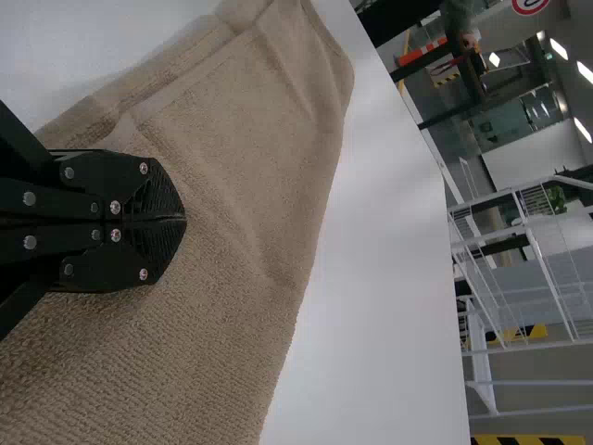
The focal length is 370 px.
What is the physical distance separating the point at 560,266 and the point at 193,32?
267.1cm

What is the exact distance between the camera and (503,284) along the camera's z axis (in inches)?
94.86

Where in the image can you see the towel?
[242,185]

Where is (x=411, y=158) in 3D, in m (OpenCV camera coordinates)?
(0.216, -0.120, 0.710)

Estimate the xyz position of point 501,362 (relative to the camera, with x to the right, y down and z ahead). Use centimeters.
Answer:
(116.3, 82.3, 209.3)

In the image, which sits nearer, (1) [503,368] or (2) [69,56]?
(2) [69,56]

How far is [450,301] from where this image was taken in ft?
1.964

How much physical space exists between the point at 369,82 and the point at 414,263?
0.345 m

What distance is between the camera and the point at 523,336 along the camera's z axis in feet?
6.956

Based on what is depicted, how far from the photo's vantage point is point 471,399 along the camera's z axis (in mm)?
1992

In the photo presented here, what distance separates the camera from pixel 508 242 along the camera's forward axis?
6.856 feet

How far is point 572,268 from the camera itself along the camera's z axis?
2.236 meters

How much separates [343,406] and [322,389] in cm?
2.7

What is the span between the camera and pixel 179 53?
247 mm

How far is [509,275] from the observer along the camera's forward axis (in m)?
2.433

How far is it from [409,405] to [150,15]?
0.397 meters

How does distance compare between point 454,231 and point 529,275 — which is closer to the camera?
point 454,231

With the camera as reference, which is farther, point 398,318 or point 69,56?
point 398,318
